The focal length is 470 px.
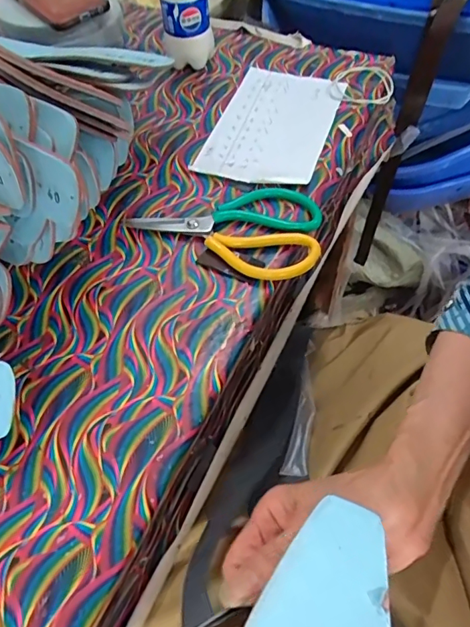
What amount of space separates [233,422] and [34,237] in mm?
231

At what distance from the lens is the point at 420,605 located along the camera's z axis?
1.113 ft

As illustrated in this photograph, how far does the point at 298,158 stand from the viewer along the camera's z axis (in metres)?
0.49

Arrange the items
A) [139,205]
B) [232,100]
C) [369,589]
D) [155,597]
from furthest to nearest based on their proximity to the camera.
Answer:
[232,100], [139,205], [155,597], [369,589]

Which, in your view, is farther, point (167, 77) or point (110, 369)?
point (167, 77)

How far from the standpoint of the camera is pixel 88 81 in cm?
42.7

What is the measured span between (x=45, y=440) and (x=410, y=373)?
32.5 centimetres

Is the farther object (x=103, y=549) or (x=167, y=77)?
(x=167, y=77)

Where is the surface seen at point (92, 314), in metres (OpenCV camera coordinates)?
(-0.125, 0.000, 0.411)

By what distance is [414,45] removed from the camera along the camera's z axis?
0.77m

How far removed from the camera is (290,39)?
1.988ft

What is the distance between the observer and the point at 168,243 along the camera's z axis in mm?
451

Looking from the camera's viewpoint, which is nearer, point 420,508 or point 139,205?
point 420,508

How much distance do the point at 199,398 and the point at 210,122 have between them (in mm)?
337

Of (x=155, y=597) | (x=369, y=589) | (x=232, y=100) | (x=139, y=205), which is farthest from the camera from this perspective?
(x=232, y=100)

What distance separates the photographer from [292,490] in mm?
292

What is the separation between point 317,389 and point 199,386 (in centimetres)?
19.4

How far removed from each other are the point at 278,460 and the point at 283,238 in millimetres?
213

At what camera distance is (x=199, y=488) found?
0.40 m

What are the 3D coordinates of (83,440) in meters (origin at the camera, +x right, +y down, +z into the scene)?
(-0.114, 0.095, 0.357)

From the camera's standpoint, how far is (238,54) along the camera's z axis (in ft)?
1.95

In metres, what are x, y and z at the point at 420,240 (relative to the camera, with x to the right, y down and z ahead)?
(0.412, -0.163, 1.038)

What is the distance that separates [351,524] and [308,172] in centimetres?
34.8
